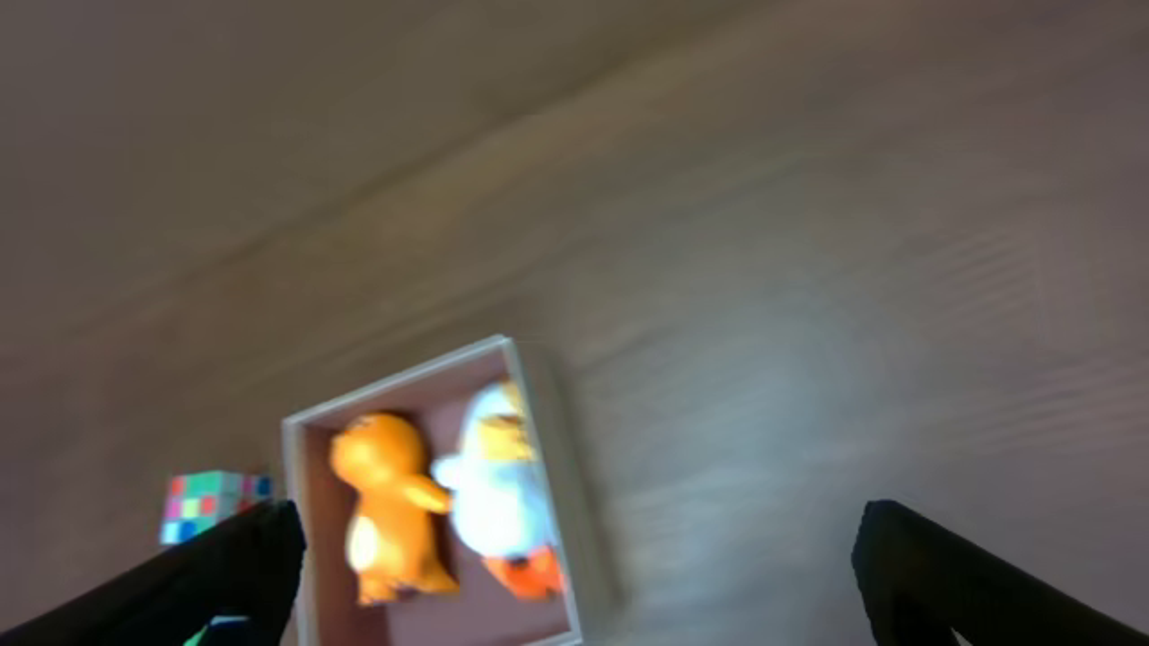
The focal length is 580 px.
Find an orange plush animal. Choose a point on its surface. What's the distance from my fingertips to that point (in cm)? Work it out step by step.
Where the fingertips would meet: at (568, 534), depth ≈ 9.5 cm
Orange plush animal: at (377, 447), depth ≈ 44.7 cm
Forward = object depth - fingertip depth = 44.7 - 9.5 = 35.2 cm
Right of the fingertips ≈ -14.7 cm
Down from the fingertips ≈ 6.3 cm
Distance = sqrt(forward^2 + right^2 + down^2) = sqrt(35.2^2 + (-14.7)^2 + 6.3^2) = 38.7 cm
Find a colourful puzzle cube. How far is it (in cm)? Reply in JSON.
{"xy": [212, 494], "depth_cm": 49.1}
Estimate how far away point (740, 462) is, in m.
0.412
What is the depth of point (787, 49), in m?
0.494
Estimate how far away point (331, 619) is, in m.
0.408
